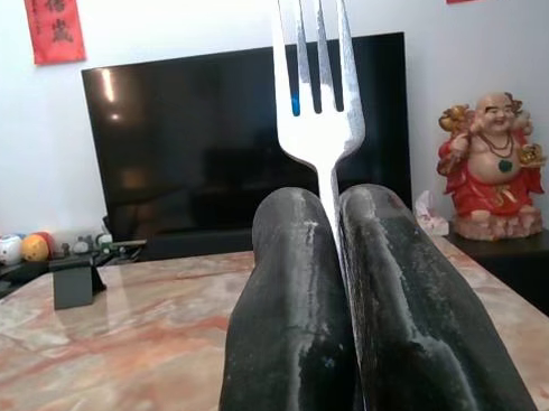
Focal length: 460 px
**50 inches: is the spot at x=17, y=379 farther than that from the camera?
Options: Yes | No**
No

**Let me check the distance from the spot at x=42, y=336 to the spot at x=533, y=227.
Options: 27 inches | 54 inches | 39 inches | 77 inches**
54 inches

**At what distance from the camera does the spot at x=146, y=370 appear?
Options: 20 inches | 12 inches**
20 inches

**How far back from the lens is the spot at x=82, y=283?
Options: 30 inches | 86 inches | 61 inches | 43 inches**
30 inches

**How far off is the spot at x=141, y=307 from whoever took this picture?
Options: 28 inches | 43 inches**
28 inches

